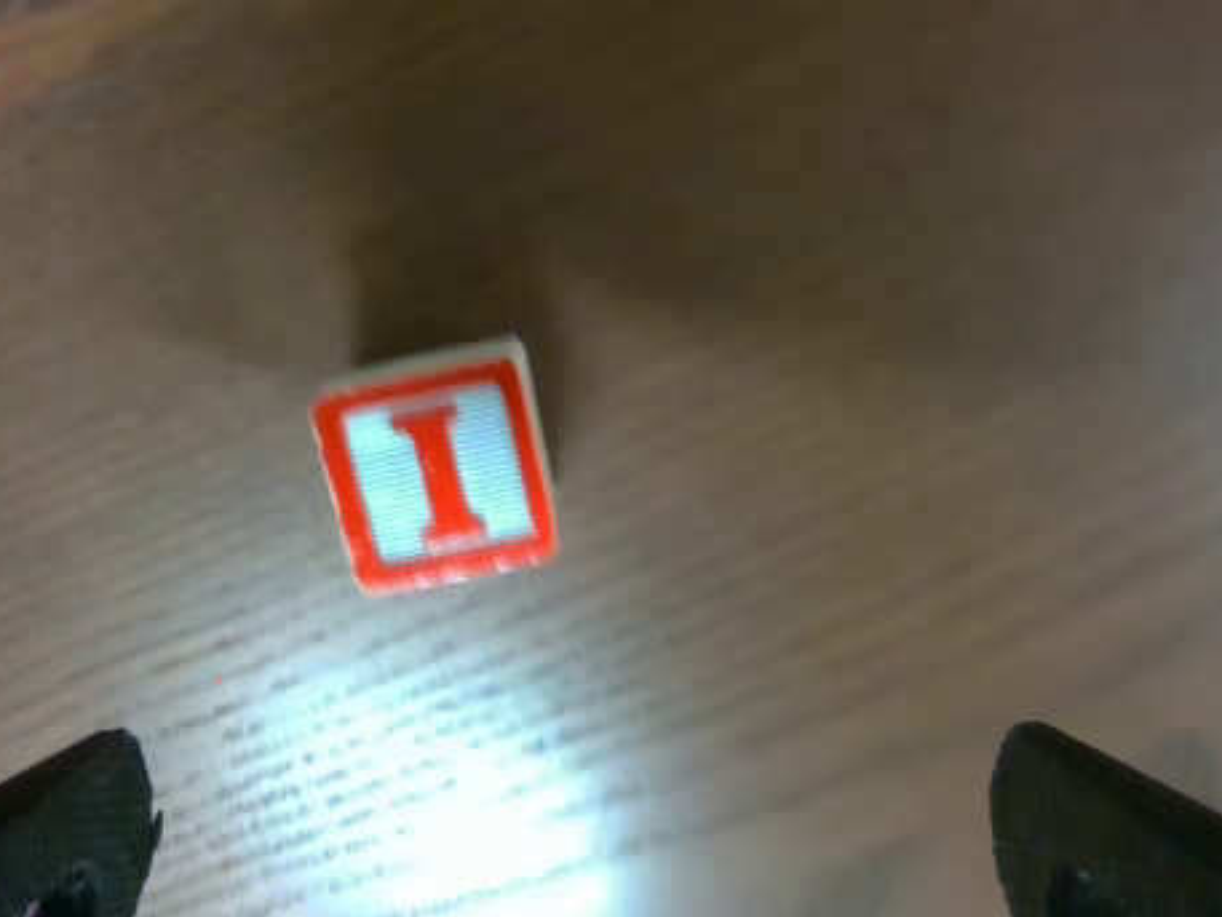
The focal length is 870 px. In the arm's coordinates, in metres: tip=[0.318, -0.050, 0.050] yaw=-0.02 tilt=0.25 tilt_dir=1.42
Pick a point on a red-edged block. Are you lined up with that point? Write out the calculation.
Red-edged block: at (423, 429)
Where the gripper would land: (546, 610)
Error right in the image ≈ -0.017 m
Error up in the image ≈ 0.037 m
Image right, in the arm's axes = (cos(yaw), sin(yaw)) = (cos(-0.02), sin(-0.02)) = (1.000, -0.020)
Image up, in the arm's axes = (-sin(yaw), cos(yaw)) = (0.020, 1.000)
Move = error right * image right + error up * image up = -0.017 * (1.000, -0.020) + 0.037 * (0.020, 1.000) = (-0.016, 0.037) m
New position = tip + move = (0.318, -0.050) + (-0.016, 0.037) = (0.302, -0.013) m
Distance to move = sqrt((-0.016)^2 + 0.037^2) = 0.040 m
Lined up (within 0.02 m)? 0.040 >= 0.02, so no
